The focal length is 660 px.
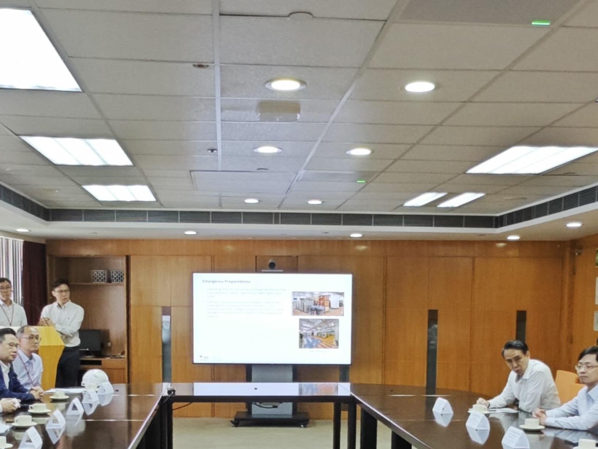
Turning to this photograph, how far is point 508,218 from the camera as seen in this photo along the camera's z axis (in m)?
7.91

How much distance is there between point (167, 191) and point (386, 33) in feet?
13.7

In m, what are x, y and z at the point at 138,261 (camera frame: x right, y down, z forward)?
(-2.21, 0.51, 8.96)

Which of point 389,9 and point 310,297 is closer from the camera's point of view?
point 389,9

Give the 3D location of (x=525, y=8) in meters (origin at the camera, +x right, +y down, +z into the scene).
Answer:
(0.72, -0.69, 2.18)

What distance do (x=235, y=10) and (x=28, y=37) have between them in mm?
801

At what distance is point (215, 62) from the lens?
2665mm

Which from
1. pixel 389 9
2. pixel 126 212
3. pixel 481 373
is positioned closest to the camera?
pixel 389 9

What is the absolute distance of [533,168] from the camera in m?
5.04

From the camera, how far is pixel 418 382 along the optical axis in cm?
914

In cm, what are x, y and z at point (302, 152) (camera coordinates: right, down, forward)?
(2, -47, 444)

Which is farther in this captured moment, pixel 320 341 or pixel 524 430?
pixel 320 341

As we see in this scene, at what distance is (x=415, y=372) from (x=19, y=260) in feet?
18.0

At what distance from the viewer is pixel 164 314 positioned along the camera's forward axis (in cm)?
893

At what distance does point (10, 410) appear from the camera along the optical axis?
4.32 m

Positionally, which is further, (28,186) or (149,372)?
(149,372)

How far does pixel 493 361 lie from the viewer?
360 inches

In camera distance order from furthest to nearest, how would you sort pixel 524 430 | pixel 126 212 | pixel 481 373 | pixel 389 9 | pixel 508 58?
1. pixel 481 373
2. pixel 126 212
3. pixel 524 430
4. pixel 508 58
5. pixel 389 9

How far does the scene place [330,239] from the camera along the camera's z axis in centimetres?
895

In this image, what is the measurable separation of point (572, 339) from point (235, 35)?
312 inches

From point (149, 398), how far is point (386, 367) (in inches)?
185

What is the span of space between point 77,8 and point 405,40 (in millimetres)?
1148

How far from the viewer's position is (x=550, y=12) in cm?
220
